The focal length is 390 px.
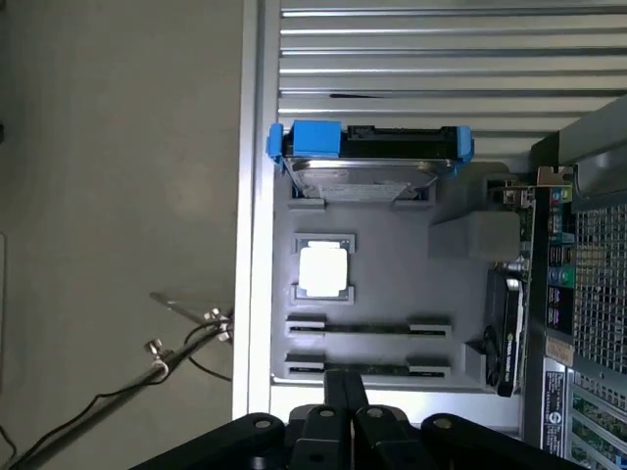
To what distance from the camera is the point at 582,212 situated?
0.969 feet

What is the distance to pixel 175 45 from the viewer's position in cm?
126.4

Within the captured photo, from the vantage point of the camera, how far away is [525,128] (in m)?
0.359

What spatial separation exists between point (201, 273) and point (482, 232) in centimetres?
110.8

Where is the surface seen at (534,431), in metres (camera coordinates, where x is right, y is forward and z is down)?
(0.197, 0.339, 0.171)

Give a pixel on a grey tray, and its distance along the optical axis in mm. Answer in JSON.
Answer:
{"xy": [460, 294], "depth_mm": 348}

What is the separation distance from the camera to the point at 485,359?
0.315 m

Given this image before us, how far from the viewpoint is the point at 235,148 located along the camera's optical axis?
1234 mm

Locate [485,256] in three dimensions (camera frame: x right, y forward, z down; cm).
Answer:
(9.7, 21.6, 0.9)

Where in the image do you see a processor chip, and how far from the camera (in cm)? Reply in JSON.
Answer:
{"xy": [324, 269], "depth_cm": 34.5}

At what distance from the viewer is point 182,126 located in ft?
4.107

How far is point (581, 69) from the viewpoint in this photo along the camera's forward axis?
356mm

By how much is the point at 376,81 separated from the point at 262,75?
4.41 inches

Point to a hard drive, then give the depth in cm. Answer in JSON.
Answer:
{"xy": [367, 177], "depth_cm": 24.1}

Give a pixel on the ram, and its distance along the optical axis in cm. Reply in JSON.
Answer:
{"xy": [381, 369], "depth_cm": 34.9}

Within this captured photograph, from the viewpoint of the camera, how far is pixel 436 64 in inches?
14.45

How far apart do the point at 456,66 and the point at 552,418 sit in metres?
0.334

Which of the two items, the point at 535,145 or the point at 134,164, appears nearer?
the point at 535,145

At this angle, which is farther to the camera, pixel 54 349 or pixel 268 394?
pixel 54 349

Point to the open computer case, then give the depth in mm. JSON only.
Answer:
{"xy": [587, 294], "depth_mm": 285}

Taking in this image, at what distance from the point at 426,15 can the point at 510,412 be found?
1.260 feet

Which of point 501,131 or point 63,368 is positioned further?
point 63,368
